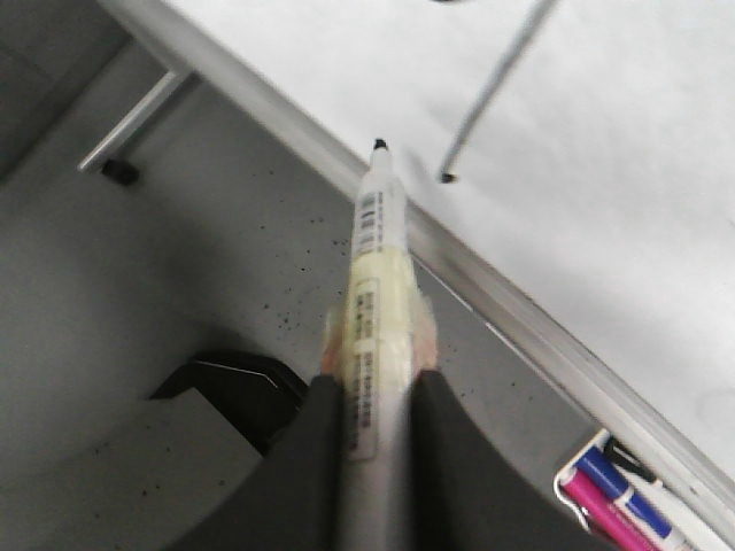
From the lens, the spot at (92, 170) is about 47.4 in away.
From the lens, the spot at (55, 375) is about 45.2 in away.
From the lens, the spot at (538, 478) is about 38.9 in away.
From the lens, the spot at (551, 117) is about 7.0 in away.
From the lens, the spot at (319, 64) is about 8.9 in away.
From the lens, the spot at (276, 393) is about 38.0 in away.
